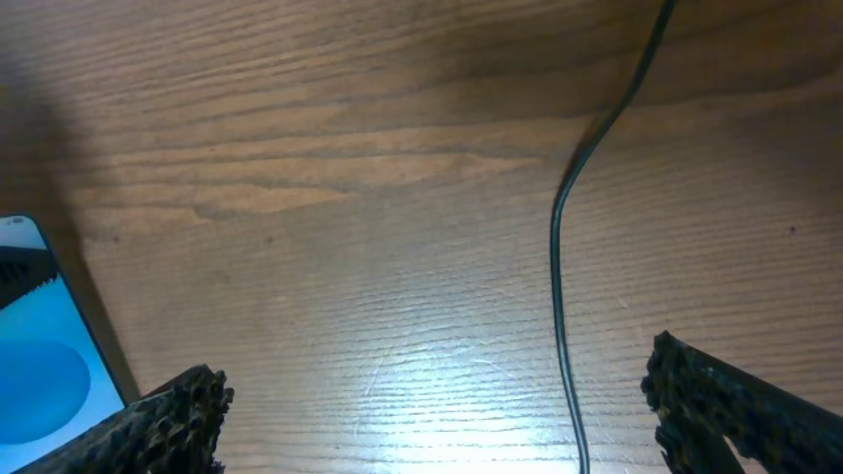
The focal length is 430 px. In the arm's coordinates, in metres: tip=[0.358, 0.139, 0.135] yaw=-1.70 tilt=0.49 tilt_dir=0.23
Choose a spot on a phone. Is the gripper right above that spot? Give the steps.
Phone: at (59, 393)
Going straight down, the gripper lands at: (467, 305)
Gap right in the picture: about -0.238 m
Gap up in the picture: about -0.056 m
Picture right, in the arm's axes = (cos(yaw), sin(yaw)) = (cos(-1.70), sin(-1.70)) = (-0.129, -0.992)
Picture up, in the arm's axes = (-sin(yaw), cos(yaw)) = (0.992, -0.129)
Move = gap right * picture right + gap up * picture up = -0.238 * (-0.129, -0.992) + (-0.056) * (0.992, -0.129) = (-0.025, 0.243) m
Target = tip + move = (0.358, 0.139) + (-0.025, 0.243) = (0.333, 0.382) m
Distance to move = sqrt((-0.025)^2 + 0.243^2) = 0.244 m
Lined up (within 0.02 m)? 0.244 >= 0.02, so no
